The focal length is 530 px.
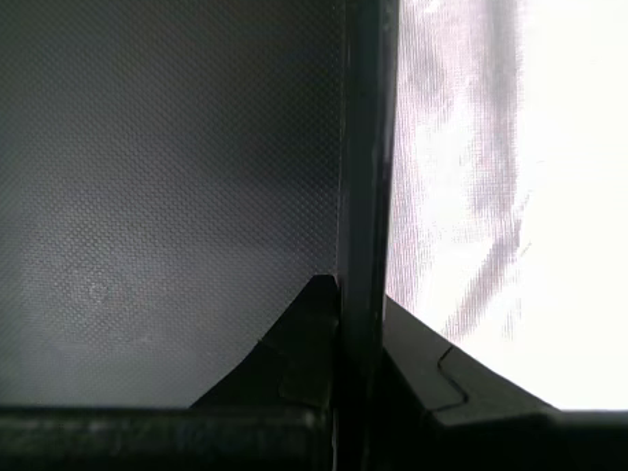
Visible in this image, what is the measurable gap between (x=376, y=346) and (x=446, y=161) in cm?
11.4

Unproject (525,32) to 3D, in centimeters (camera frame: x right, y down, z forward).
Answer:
(6.7, -6.4, 16.6)

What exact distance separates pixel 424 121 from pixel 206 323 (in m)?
0.10

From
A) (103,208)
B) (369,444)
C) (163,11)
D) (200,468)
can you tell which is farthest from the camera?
(103,208)

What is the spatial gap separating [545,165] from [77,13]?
0.508ft

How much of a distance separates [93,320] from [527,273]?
0.496 feet

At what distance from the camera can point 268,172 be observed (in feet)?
0.53

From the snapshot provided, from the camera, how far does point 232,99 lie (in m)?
0.16

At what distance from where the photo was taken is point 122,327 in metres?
0.18

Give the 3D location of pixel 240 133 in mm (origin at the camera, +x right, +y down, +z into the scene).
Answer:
(-22, -31, 159)

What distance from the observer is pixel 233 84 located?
0.507 feet

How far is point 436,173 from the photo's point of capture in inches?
7.00

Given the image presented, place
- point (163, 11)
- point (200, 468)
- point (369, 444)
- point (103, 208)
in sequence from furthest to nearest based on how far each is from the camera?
point (103, 208) > point (163, 11) > point (369, 444) > point (200, 468)

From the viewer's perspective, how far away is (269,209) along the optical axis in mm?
166

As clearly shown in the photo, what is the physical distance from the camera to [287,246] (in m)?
0.17

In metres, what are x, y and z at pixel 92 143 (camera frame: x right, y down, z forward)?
(-0.070, -0.029, 0.163)

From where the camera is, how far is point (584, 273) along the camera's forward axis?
186mm

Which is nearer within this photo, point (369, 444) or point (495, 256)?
point (369, 444)

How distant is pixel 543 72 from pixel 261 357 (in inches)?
5.67

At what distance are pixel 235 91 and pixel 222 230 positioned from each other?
1.73 inches

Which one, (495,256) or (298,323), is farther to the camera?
(495,256)

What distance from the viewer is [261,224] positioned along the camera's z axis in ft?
0.55
